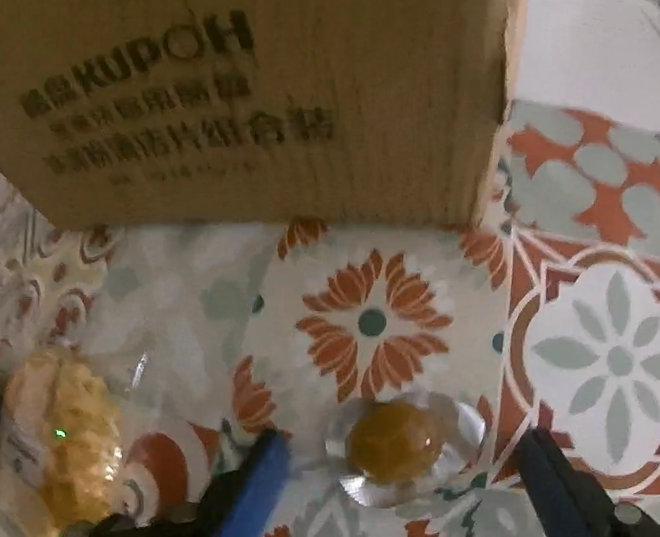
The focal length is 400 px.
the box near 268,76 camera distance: 9.5 centimetres
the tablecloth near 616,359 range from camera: 10.9 centimetres
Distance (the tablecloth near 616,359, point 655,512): 5.9 centimetres
